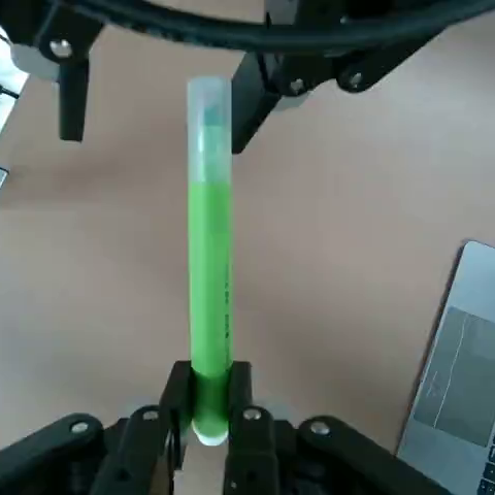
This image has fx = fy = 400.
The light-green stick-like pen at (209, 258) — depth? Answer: Approx. 5.4 in
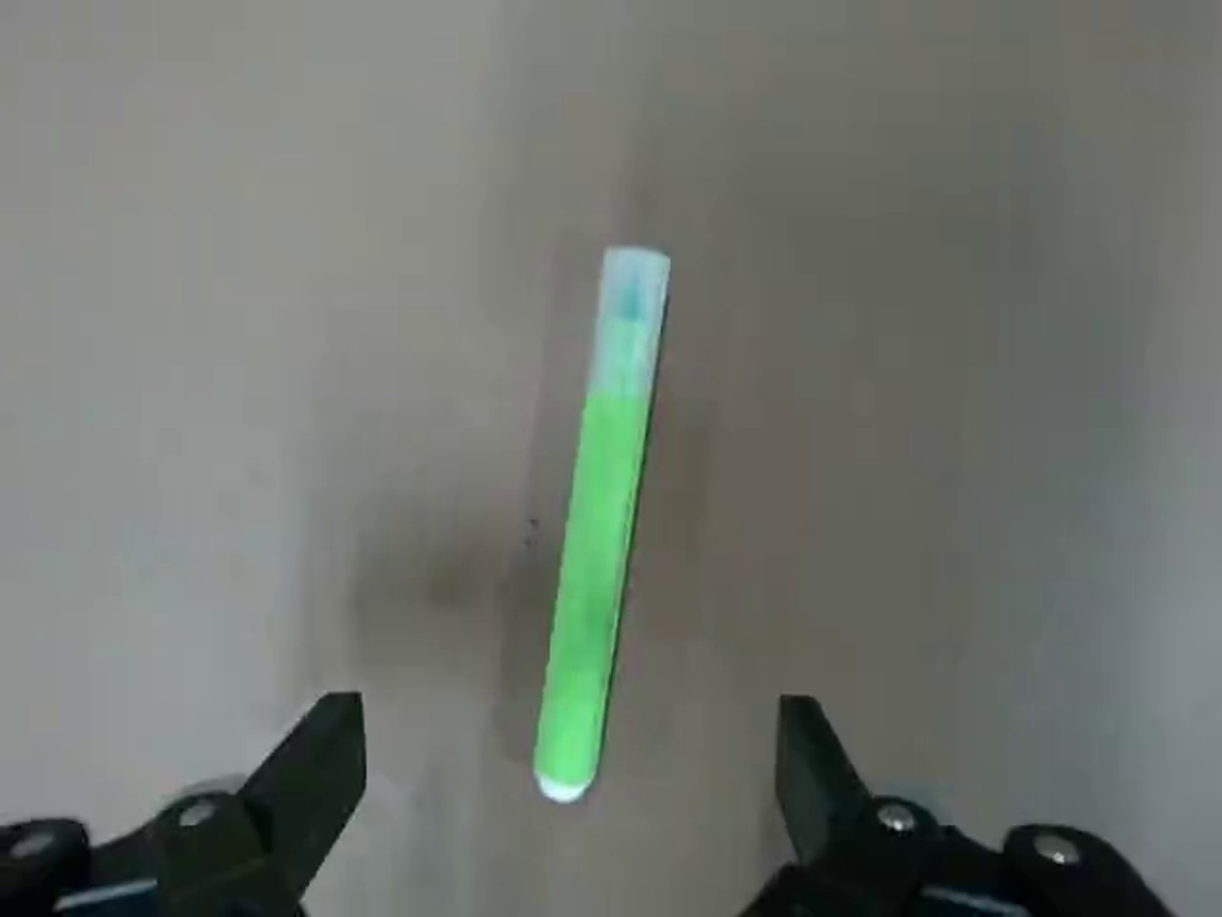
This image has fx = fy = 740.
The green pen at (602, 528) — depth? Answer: Approx. 6.6 in
